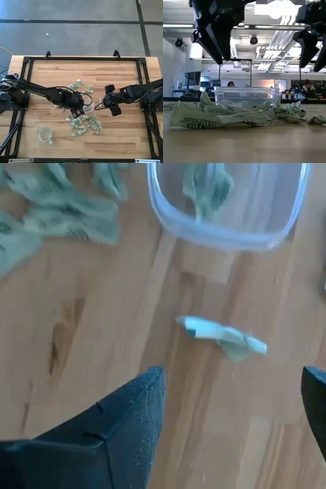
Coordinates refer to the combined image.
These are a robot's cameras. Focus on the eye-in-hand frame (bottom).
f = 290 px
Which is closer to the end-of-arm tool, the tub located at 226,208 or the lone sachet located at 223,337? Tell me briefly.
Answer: The lone sachet — that one's closer.
